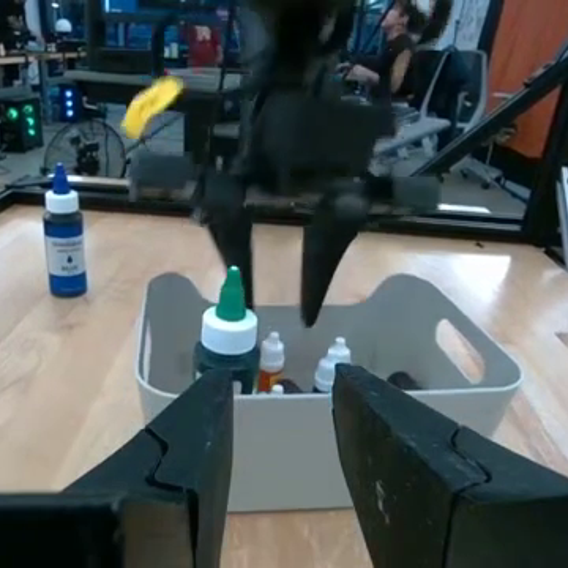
> Is the white bin at <415, 371> to the right of the robot's fingers? (yes/no)
yes
> Toward the white bin at <415, 371>, how far does the green-tipped bottle at <227, 335> need to go in each camera direction: left/right, up/down, forward/back? I need it in cm.
12.2 cm right, 3.2 cm down, 9.2 cm forward
